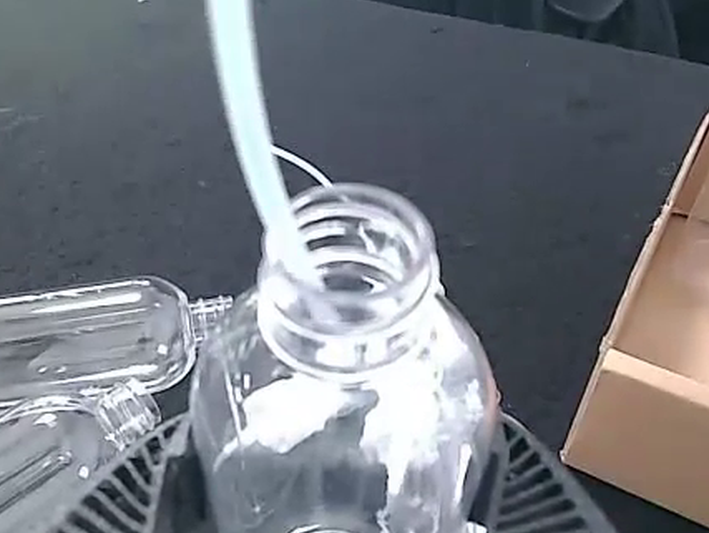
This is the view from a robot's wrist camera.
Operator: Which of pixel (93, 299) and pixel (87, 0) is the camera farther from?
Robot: pixel (87, 0)
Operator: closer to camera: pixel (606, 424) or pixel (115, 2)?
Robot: pixel (606, 424)
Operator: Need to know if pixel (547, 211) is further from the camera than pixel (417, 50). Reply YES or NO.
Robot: NO.
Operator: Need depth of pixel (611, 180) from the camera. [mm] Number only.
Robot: 357
